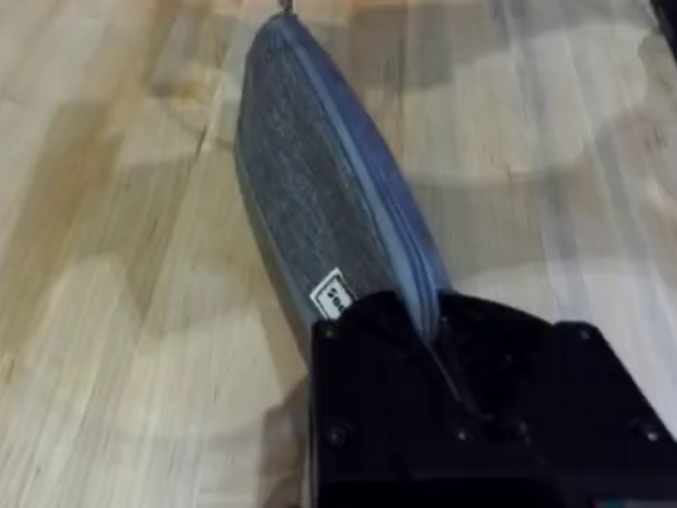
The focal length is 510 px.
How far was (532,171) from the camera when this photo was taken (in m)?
0.374

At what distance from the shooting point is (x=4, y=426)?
0.221 metres

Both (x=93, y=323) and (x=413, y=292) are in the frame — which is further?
(x=93, y=323)

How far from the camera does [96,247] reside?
0.912 feet

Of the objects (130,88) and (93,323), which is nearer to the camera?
(93,323)

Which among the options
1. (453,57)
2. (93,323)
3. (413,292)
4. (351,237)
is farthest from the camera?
(453,57)

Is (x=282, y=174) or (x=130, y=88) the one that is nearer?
(x=282, y=174)

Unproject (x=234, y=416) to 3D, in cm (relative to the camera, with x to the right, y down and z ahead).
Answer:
(-5.0, 7.9, 24.4)

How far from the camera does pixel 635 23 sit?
50.7 cm

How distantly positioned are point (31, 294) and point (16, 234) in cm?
4.0

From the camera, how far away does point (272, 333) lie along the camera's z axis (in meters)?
0.271

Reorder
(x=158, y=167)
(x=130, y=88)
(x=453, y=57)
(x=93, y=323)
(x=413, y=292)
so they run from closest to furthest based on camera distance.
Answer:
(x=413, y=292)
(x=93, y=323)
(x=158, y=167)
(x=130, y=88)
(x=453, y=57)

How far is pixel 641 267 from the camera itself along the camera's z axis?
1.127 ft

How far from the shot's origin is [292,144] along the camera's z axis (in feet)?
0.770

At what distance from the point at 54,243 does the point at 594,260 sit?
327 millimetres

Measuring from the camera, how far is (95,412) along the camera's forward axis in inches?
9.15

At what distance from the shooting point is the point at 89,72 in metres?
0.347

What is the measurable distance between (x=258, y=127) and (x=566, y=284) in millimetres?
208

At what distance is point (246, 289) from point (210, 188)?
74mm

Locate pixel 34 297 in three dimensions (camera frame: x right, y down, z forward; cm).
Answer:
(-15.8, 2.2, 25.6)

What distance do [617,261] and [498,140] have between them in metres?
0.115

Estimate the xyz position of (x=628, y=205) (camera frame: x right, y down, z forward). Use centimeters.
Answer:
(20.0, -3.4, 37.3)

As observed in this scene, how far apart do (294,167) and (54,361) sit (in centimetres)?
15.0
